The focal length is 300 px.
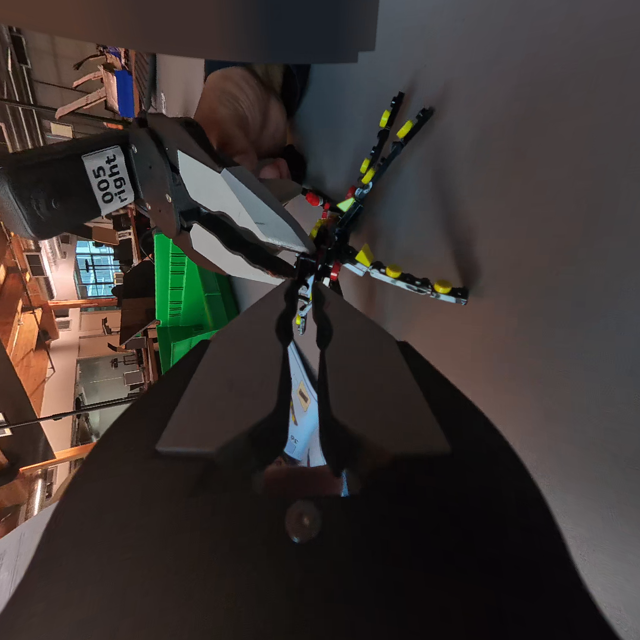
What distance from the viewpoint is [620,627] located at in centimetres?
11.5

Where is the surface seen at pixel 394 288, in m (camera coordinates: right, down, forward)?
(0.045, -0.020, 0.189)

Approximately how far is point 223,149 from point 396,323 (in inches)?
6.20

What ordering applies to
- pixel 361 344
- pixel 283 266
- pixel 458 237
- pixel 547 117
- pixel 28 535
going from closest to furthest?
pixel 361 344, pixel 547 117, pixel 458 237, pixel 283 266, pixel 28 535

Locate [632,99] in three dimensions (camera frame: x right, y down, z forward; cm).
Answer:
(9.7, -6.9, 9.7)

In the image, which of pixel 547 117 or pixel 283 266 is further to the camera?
pixel 283 266

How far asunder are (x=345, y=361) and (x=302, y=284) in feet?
0.232

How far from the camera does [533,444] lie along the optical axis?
0.132m

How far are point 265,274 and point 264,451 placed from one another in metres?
0.113

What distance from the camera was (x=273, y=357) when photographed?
0.089 meters

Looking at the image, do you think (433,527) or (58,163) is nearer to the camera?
(433,527)

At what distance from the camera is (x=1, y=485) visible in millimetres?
4714

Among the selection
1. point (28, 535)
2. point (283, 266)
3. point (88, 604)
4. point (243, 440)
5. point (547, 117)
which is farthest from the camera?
point (28, 535)

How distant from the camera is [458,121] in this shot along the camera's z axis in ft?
0.471

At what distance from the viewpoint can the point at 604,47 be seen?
10.1cm

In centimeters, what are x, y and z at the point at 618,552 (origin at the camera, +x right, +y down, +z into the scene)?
(10.4, 8.1, 11.3)

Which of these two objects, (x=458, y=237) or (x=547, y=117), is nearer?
(x=547, y=117)

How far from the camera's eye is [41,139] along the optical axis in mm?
4573

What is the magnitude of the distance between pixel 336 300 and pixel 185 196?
0.479 ft

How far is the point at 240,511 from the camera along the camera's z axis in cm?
5.1

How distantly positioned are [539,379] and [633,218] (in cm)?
6.4

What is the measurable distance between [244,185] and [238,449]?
0.435 ft

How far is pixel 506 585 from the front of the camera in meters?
0.046
